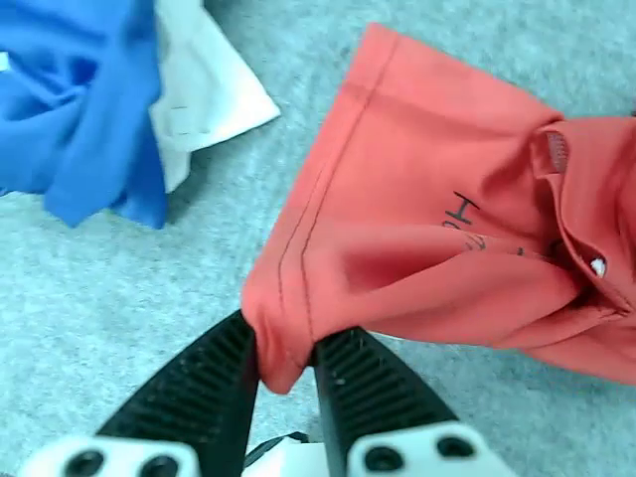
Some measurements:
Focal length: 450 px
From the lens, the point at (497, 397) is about 270 millimeters away.
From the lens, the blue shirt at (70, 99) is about 193 millimeters away.
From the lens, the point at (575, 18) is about 252 millimeters away.
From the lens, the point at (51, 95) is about 191 millimeters away.
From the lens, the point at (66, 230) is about 273 millimeters away.
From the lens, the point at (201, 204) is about 269 millimeters away.
